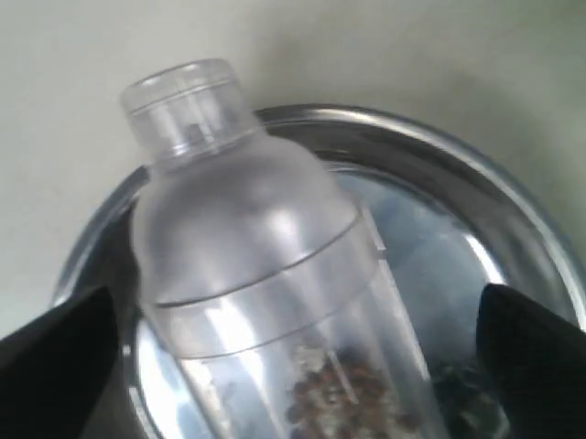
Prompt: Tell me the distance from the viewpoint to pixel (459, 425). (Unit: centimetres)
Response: It's 22.5 cm away.

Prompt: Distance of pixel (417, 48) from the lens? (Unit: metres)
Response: 0.220 m.

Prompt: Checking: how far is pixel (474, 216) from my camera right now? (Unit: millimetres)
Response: I'd estimate 212 mm.

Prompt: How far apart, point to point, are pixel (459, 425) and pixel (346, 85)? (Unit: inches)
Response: Somewhere around 7.0 in.

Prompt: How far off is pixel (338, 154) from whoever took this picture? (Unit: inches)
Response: Around 8.3 in.

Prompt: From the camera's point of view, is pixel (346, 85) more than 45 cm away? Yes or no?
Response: no

